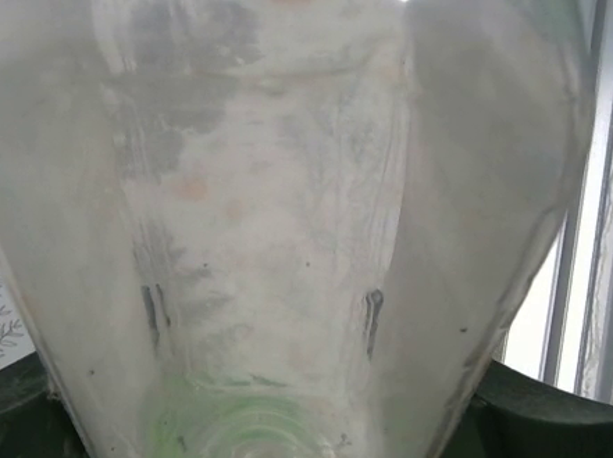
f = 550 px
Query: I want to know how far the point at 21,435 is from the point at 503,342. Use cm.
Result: 28.5cm
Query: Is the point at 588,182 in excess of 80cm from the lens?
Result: No
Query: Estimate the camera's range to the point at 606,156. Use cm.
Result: 32.6cm
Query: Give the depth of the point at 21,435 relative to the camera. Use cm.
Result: 6.7cm
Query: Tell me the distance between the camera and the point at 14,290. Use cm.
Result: 29.7cm
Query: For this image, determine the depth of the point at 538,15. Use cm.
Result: 33.6cm
